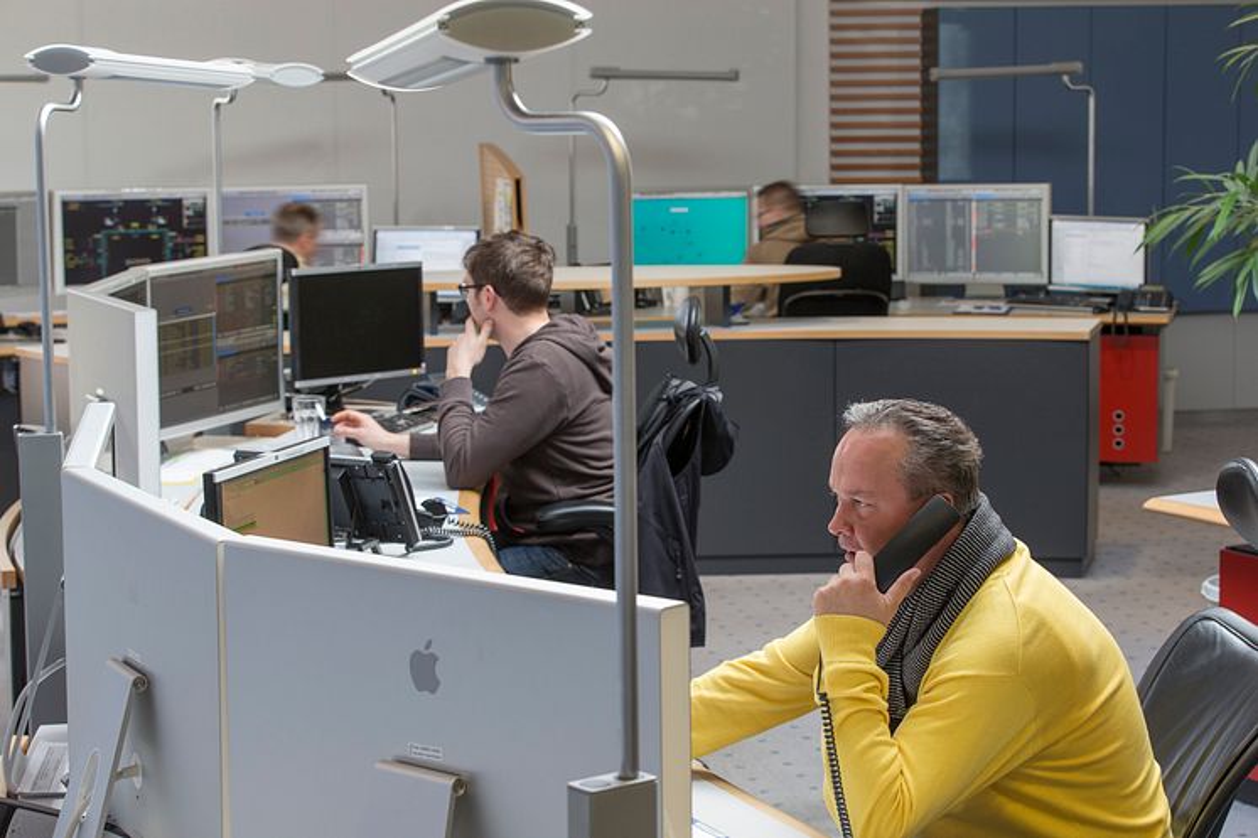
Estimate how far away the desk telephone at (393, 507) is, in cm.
335.4
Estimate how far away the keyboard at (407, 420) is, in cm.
461.3
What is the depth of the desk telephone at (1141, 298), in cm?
742.2
